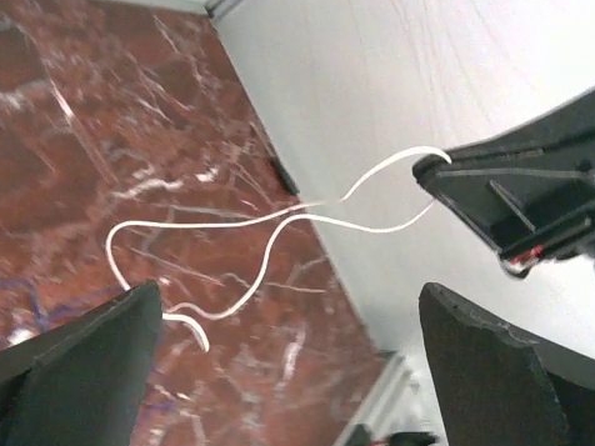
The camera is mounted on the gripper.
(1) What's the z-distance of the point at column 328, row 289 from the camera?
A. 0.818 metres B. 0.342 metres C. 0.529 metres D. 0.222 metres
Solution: A
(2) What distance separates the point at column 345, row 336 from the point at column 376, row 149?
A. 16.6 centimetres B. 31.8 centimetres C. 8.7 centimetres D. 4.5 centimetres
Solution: B
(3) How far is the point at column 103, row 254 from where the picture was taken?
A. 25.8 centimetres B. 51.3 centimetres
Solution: B
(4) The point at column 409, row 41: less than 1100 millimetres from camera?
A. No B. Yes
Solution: B
